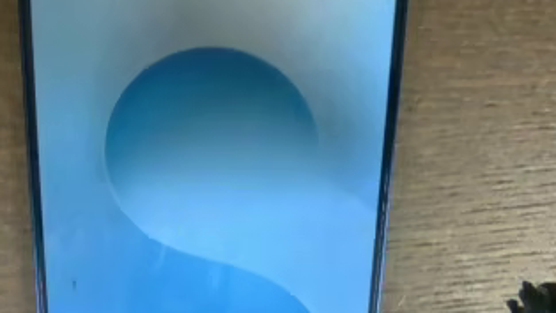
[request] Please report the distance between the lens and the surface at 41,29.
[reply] 0.112 meters
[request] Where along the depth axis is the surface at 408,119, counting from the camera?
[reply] 0.135 meters
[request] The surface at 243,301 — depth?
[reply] 0.134 meters
